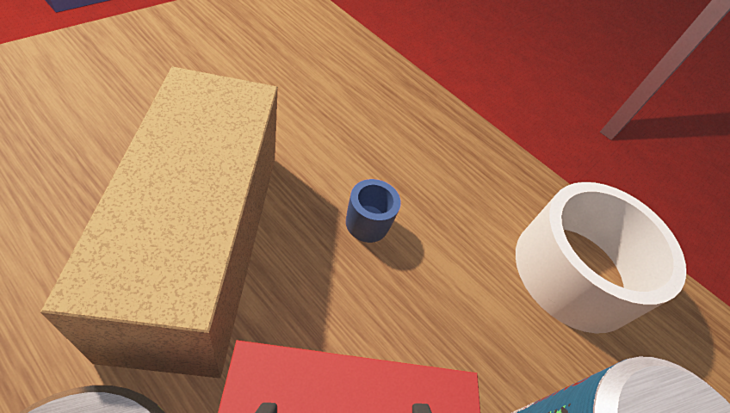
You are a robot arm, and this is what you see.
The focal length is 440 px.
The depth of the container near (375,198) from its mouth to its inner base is 0.9 inches.
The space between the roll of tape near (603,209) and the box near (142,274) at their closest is 7.3 inches.
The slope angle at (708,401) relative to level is 0°.
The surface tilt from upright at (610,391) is 45°.
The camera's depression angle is 52°.
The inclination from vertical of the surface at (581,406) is 0°.
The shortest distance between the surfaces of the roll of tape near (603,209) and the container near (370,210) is 3.7 inches.
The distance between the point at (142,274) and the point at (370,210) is 6.3 inches.
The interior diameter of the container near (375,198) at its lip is 0.9 inches.
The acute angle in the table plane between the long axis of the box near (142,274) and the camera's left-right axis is 87°.
